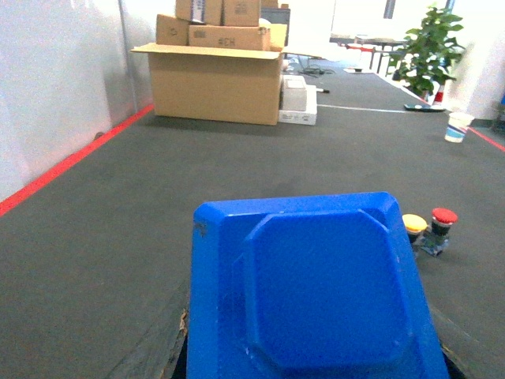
Ignoring the half of the frame that the white paper cup is missing from, which half remains to look at, right or left?

right

The white paper cup would vanish from the frame earliest under a pan in which direction, left or right?

left

